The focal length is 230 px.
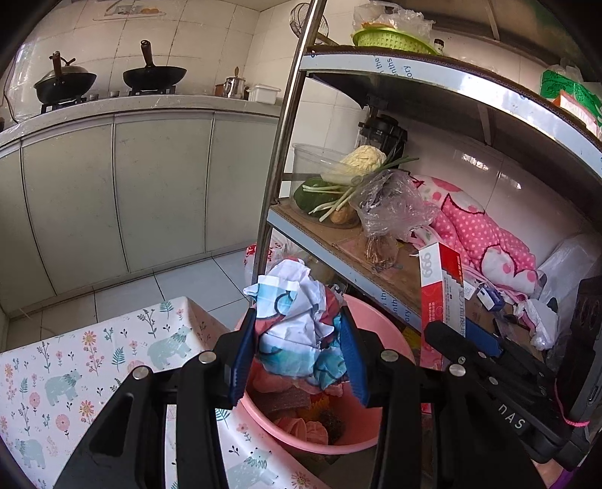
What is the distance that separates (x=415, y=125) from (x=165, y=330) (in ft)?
2.683

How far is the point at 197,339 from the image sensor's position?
0.789 feet

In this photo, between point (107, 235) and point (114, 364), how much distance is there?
0.754m

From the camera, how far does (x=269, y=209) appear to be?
1.872 feet

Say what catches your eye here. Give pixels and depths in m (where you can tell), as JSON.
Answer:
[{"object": "long desk", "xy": [124, 107]}, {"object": "crumpled paper wad", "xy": [297, 320], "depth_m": 0.100}, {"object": "round pink tub", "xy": [338, 432], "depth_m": 0.293}, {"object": "white cover", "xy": [75, 369]}]

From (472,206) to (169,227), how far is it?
1.084 metres

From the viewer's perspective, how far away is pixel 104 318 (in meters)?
0.666

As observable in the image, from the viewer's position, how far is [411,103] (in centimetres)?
56.0

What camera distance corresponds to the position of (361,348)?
80 millimetres

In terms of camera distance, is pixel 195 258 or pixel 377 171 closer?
pixel 377 171

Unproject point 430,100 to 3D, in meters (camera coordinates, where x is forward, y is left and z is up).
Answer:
(0.409, -0.323, 0.383)

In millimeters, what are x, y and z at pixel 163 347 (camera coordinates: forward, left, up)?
(226, 161, -109)

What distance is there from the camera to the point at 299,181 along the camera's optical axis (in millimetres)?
507

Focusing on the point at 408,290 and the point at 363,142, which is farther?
the point at 363,142

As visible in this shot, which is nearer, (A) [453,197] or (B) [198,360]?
(B) [198,360]

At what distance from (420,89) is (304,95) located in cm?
74.7

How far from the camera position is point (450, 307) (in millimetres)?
149

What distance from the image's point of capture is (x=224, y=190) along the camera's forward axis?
0.972m
